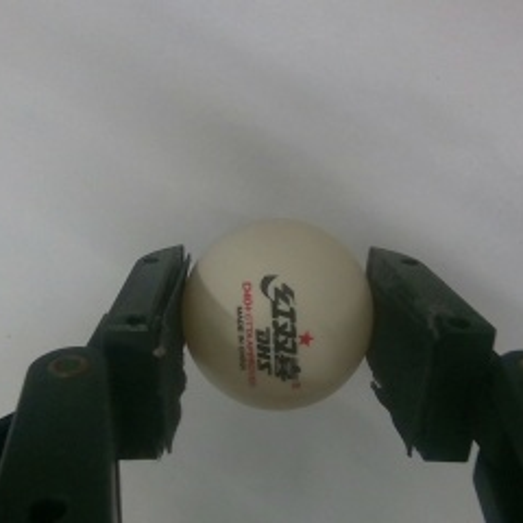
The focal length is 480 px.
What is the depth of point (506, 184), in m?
0.186
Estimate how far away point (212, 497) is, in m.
0.164
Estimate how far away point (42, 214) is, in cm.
18.0
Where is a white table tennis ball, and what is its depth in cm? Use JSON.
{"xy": [277, 303], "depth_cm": 7.2}
